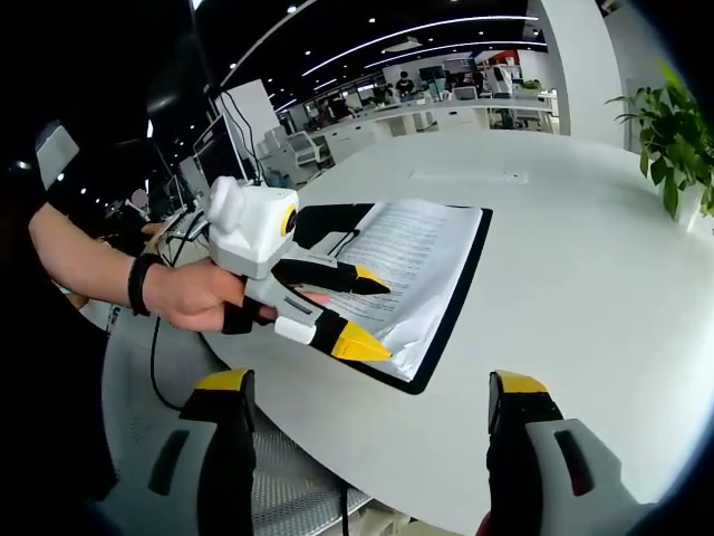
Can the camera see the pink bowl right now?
No
Locate the folder with one point.
446,324
